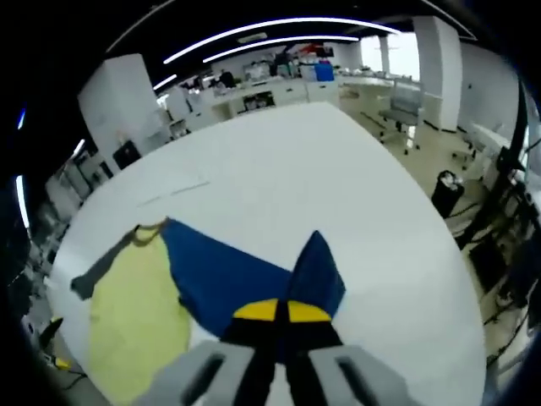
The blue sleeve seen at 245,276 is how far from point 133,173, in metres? 0.982
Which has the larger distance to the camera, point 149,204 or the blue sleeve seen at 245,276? point 149,204
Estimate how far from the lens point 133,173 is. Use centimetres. 73.2
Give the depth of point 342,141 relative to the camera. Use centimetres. 42.5
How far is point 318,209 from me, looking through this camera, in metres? 0.283
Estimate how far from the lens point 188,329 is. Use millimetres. 181
